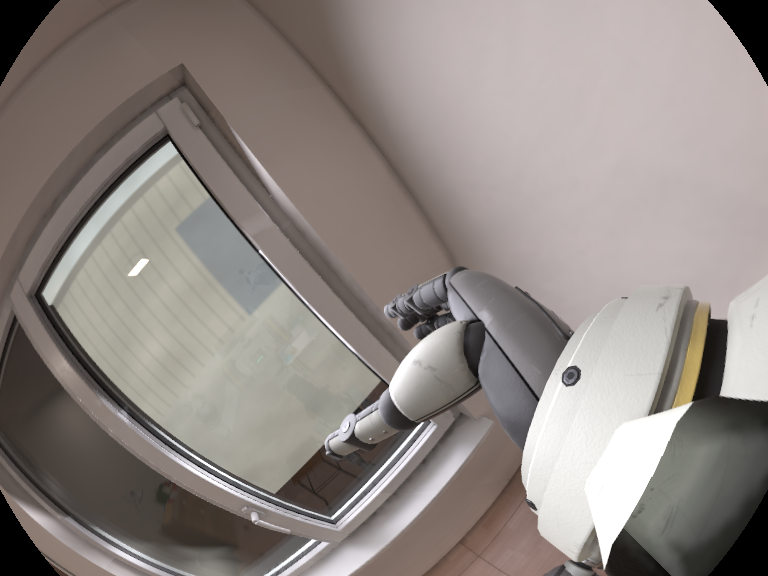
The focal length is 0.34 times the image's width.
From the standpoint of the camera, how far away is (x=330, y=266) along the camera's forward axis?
0.61 meters

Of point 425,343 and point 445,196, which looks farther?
point 445,196

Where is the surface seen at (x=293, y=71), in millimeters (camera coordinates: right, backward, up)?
(-210, -434, 502)

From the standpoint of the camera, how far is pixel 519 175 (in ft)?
1.24

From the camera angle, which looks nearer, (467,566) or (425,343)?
(425,343)

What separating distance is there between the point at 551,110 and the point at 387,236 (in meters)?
0.43

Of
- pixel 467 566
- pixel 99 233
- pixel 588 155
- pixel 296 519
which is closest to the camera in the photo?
pixel 588 155

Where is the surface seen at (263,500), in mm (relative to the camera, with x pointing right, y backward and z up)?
(-358, -536, -632)

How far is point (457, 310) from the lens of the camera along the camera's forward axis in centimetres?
9.3

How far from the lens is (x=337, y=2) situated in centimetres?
27.3

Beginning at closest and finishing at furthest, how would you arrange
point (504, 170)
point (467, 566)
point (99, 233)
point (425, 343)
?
1. point (425, 343)
2. point (504, 170)
3. point (467, 566)
4. point (99, 233)

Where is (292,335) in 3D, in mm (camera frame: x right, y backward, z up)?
(-809, -2191, -420)

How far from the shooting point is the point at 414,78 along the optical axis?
354 millimetres

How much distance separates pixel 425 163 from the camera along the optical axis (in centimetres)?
50.6

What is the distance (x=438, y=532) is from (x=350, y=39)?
67.86 inches

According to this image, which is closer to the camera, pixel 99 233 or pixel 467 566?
pixel 467 566

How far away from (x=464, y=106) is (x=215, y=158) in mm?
502

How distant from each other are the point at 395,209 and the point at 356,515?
0.99m

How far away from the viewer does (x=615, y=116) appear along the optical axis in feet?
0.62

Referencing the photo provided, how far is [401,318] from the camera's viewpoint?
0.19 m

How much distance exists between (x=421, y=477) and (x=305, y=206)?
941 millimetres

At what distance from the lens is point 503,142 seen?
0.35 meters

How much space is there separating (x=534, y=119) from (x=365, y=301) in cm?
51.7
